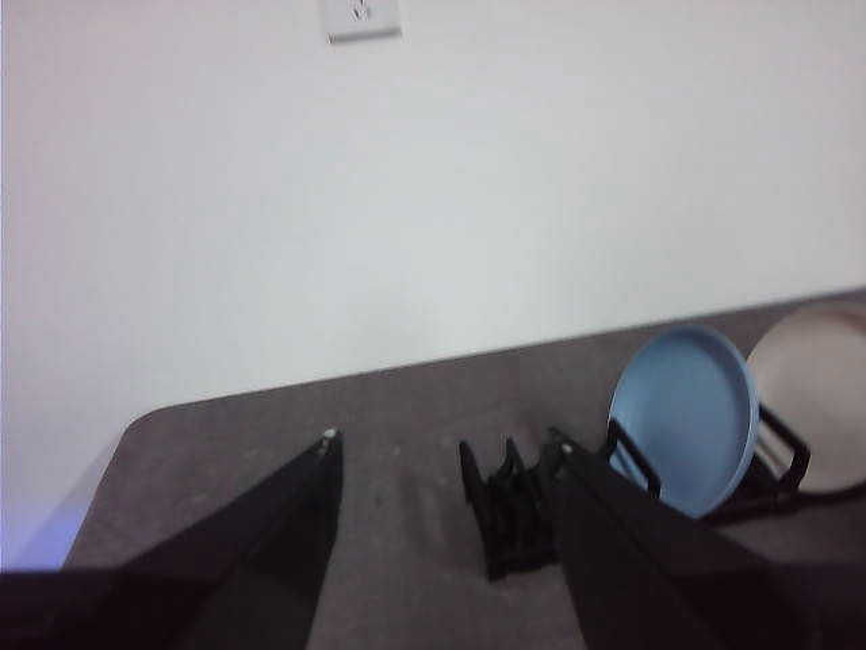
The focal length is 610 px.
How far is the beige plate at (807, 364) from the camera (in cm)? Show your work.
True size ~ 19.5 cm
Edge pixels: (807, 308), (807, 490)
Apparent size = 490 - 308 = 182 px
Distance = focal length * true size / apparent size = 610 * 19.5 / 182 = 65.4 cm
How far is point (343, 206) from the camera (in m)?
0.828
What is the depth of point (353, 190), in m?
0.820
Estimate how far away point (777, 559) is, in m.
0.583
